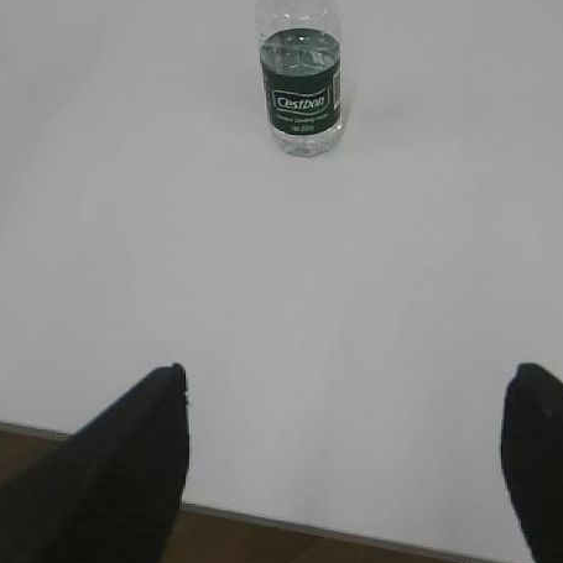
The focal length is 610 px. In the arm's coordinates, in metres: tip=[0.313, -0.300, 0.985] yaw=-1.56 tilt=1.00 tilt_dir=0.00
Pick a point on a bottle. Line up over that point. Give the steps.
Bottle: at (300, 78)
Going straight down, the gripper lands at: (322, 546)
Gap right in the image ~ -0.019 m
Gap up in the image ~ 0.291 m
Image right, in the arm's axes = (cos(yaw), sin(yaw)) = (cos(-1.56), sin(-1.56)) = (0.011, -1.000)
Image up, in the arm's axes = (-sin(yaw), cos(yaw)) = (1.000, 0.011)
Move = gap right * image right + gap up * image up = -0.019 * (0.011, -1.000) + 0.291 * (1.000, 0.011) = (0.291, 0.022) m
New position = tip + move = (0.313, -0.300) + (0.291, 0.022) = (0.604, -0.278) m
Distance to move = sqrt(0.291**2 + 0.022**2) = 0.292 m
Lined up already (within 0.02 m)? 0.292 >= 0.02, so no
